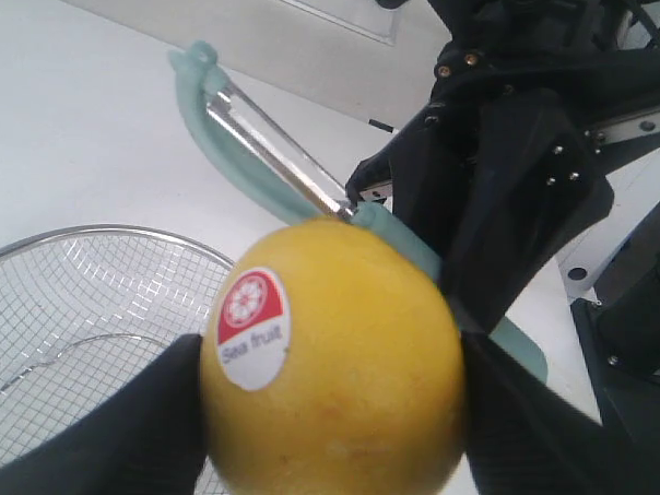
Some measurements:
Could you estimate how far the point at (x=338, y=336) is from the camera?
10 cm
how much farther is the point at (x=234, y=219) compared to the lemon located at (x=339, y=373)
41 cm
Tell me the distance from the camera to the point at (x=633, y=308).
55 cm
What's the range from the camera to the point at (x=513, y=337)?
15 cm
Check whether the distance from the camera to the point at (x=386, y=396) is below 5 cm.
no
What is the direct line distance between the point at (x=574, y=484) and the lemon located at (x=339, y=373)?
4 cm
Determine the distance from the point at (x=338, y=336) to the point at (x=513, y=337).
8 cm
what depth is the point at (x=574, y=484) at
7 cm
